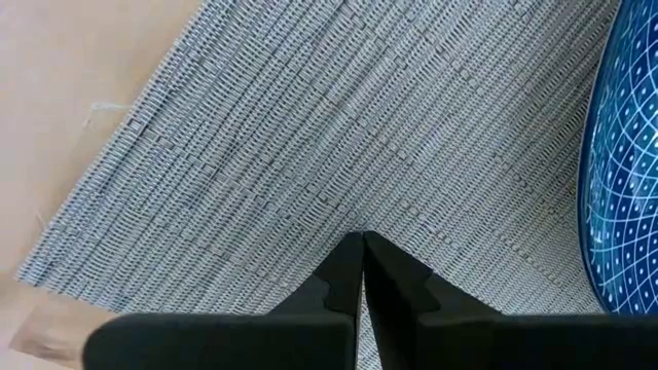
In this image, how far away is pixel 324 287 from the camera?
0.067 m

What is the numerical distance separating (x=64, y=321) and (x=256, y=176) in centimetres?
6.8

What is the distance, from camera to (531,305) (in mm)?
143

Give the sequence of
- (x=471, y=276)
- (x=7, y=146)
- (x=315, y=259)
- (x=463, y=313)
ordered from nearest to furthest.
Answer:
(x=463, y=313)
(x=7, y=146)
(x=315, y=259)
(x=471, y=276)

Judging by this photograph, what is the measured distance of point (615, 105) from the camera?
8.9cm

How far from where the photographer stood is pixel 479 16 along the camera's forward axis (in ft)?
0.321

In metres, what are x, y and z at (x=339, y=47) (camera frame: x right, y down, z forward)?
(0.002, -0.038, 0.090)

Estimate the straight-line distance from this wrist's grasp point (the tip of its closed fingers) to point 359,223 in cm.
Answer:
0.8

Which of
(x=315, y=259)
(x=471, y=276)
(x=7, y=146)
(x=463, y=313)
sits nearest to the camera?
(x=463, y=313)

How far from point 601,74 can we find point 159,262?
5.22 inches

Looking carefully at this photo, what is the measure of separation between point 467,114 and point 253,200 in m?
0.072

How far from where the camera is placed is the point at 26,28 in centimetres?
7.2

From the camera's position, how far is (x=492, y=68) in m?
0.104

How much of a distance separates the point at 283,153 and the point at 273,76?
0.069ft

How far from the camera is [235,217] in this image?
97 mm

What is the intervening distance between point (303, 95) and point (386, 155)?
0.031 metres

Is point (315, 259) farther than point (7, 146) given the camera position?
Yes

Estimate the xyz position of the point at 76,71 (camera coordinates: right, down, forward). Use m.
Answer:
(-0.059, -0.027, 0.076)

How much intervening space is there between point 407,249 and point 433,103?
50 millimetres

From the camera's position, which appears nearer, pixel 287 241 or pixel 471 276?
pixel 287 241

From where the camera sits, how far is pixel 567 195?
0.128 metres

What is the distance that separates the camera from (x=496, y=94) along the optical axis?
0.107m

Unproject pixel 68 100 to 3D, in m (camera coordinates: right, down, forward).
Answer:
(-0.062, -0.021, 0.078)

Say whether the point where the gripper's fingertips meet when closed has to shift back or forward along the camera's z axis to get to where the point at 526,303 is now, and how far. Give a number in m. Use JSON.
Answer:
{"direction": "forward", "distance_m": 0.032}

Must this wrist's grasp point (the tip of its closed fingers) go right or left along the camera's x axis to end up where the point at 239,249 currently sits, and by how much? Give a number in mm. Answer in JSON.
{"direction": "left", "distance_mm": 38}

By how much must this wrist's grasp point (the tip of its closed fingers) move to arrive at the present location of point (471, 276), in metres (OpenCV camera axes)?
(0.044, 0.016, 0.020)
